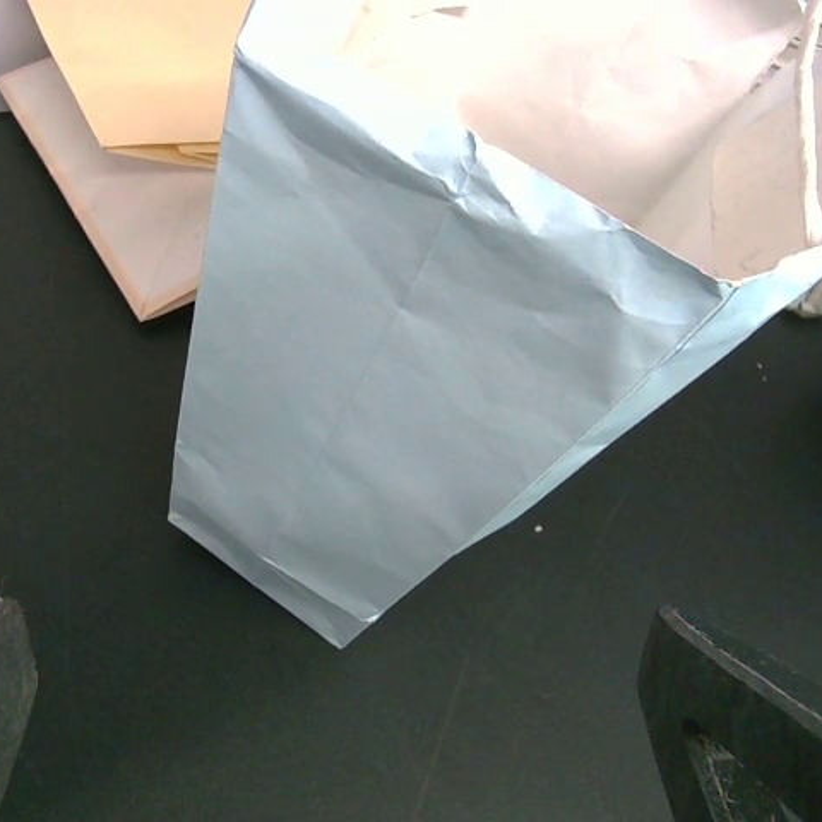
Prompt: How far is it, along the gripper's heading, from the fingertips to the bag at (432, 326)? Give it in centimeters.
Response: about 9 cm

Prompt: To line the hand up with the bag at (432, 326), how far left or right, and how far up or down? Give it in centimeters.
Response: right by 2 cm, then up by 2 cm

